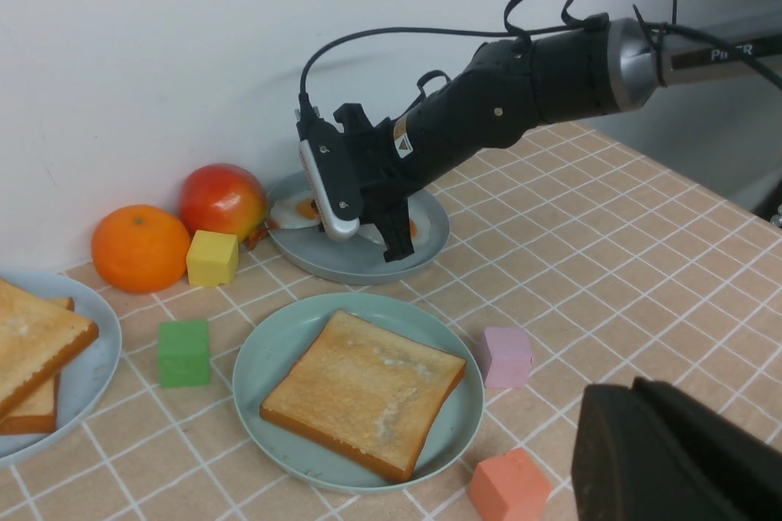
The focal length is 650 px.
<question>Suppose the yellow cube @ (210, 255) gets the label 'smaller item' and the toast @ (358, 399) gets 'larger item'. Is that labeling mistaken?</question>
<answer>No.</answer>
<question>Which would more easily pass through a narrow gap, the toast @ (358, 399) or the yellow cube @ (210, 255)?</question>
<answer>The yellow cube.</answer>
